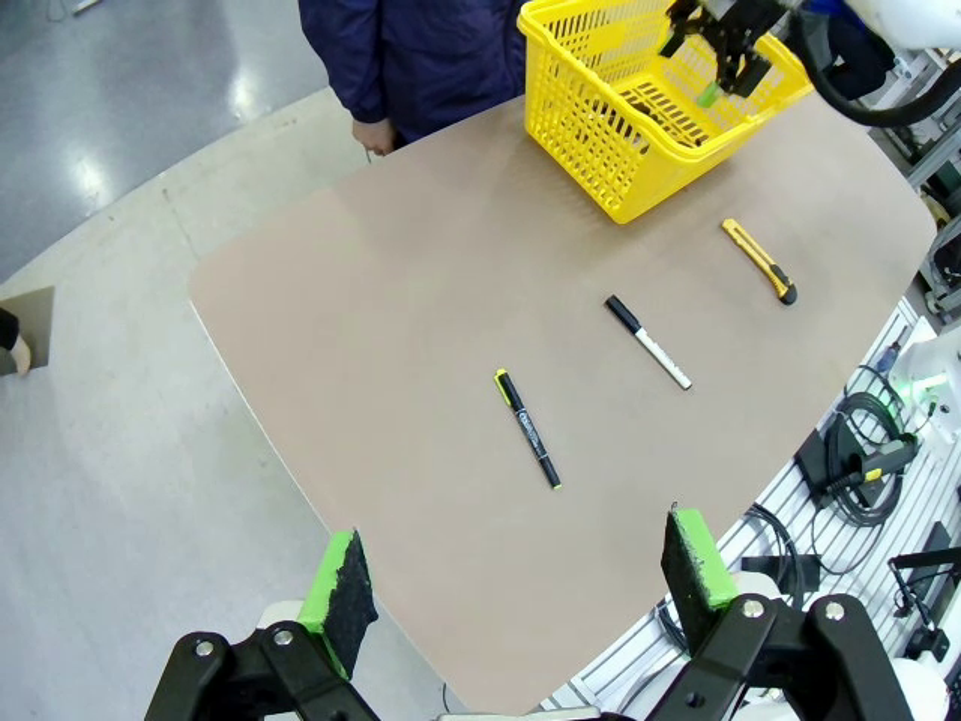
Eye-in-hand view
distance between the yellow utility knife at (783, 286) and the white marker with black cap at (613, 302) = 26 cm
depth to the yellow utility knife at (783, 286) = 65 cm
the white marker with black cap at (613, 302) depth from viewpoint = 60 cm
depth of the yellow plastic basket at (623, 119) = 52 cm
